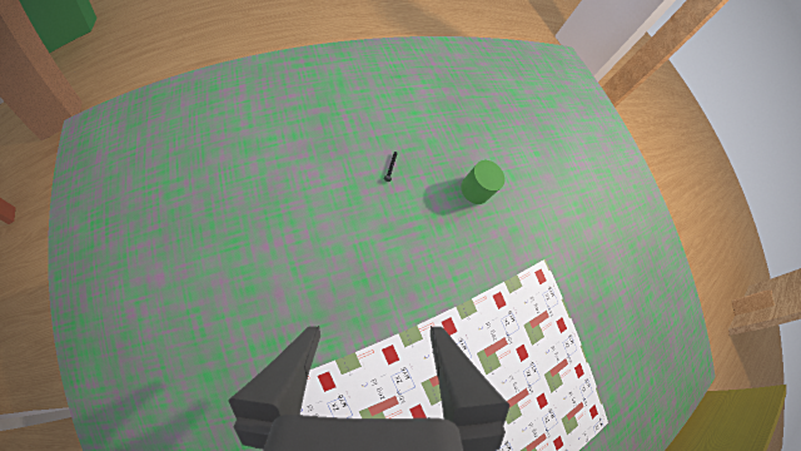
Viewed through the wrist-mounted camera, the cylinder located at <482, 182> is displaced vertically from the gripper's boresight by 5 centimetres up.
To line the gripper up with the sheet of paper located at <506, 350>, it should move 11 centimetres right and 9 centimetres down.
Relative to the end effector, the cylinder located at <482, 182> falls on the right.
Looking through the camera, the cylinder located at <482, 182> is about 29 centimetres away.
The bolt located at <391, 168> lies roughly 18 centimetres from the fingertips.
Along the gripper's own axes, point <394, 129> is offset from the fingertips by 1 centimetre right, 10 centimetres up and 20 centimetres forward.
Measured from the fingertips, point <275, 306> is 12 centimetres away.
